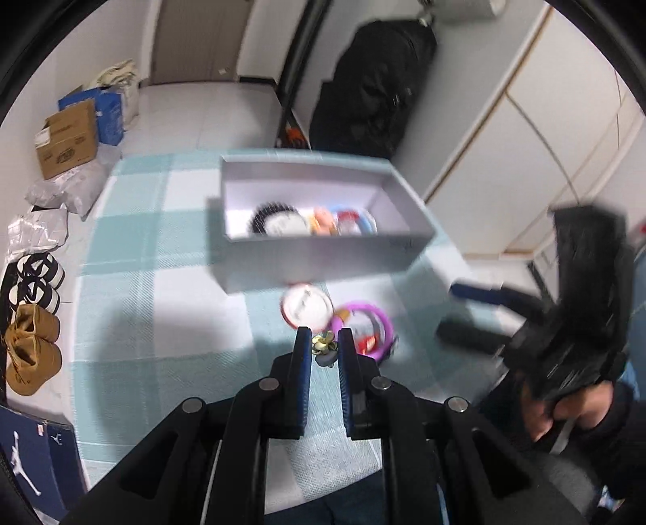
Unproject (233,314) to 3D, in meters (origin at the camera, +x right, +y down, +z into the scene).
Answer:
(-0.065, 0.029, 0.173)

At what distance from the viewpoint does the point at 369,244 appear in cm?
18.5

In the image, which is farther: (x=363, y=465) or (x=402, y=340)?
(x=402, y=340)

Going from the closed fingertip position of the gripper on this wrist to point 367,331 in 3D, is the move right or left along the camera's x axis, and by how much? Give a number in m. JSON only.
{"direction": "right", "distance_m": 0.037}

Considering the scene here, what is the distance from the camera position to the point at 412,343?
8.05 inches

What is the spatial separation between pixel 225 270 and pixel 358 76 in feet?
1.640

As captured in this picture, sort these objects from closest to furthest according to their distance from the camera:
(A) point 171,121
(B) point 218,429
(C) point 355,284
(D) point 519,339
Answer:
1. (B) point 218,429
2. (D) point 519,339
3. (C) point 355,284
4. (A) point 171,121

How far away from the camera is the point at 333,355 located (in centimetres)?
11.9

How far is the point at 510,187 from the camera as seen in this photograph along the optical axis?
0.544 m

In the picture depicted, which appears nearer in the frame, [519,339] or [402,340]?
[519,339]

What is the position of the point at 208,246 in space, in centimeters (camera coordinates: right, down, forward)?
(-9.9, -2.5, 19.9)

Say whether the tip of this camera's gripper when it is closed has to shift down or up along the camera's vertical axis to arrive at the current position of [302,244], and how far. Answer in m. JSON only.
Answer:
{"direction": "up", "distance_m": 0.054}

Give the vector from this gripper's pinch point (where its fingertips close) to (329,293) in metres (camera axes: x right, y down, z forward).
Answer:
(0.006, -0.019, 0.079)

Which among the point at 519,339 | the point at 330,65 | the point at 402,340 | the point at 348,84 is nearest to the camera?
the point at 519,339

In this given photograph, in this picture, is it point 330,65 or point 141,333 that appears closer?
point 141,333

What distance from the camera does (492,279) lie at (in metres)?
1.087

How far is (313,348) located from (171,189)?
22.8 centimetres

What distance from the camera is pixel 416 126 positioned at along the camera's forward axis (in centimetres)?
47.9

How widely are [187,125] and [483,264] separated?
1732 mm

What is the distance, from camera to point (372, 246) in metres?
0.189

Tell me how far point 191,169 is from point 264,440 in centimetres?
29.4

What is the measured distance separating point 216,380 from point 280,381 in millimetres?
86

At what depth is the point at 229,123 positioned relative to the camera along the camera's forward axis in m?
1.163

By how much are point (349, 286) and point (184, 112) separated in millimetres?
1643

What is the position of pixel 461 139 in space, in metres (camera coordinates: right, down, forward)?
(0.274, -0.268, 0.380)

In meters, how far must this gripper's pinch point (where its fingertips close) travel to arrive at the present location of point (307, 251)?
0.064

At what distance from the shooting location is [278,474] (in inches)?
4.58
